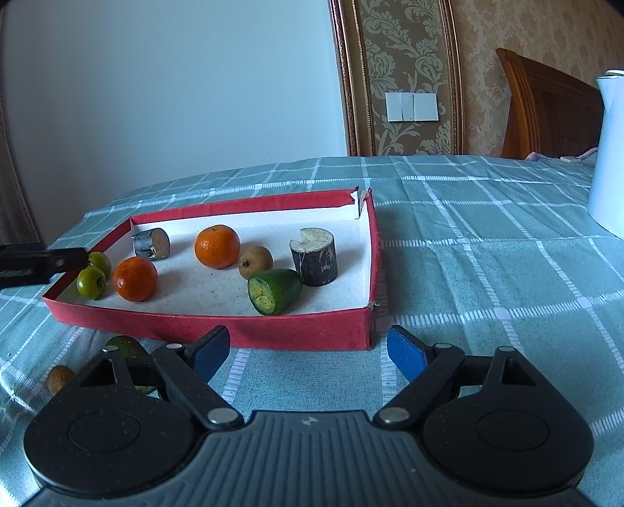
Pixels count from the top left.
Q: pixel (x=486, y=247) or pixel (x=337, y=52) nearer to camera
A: pixel (x=486, y=247)
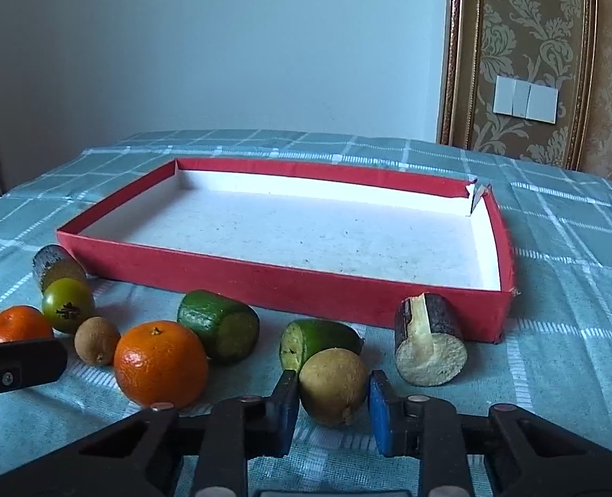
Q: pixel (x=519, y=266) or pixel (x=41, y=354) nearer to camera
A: pixel (x=41, y=354)
